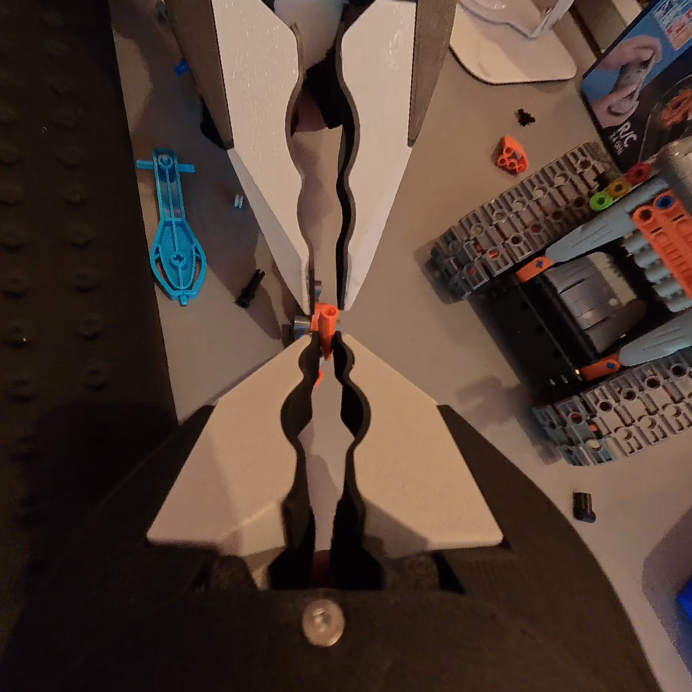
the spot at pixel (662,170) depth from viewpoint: 6.2 in
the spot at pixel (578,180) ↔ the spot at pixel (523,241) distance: 1.7 in
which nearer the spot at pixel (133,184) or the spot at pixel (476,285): The spot at pixel (133,184)
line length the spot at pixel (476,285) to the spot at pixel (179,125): 7.8 in
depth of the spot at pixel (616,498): 9.1 in
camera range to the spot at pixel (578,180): 8.3 in
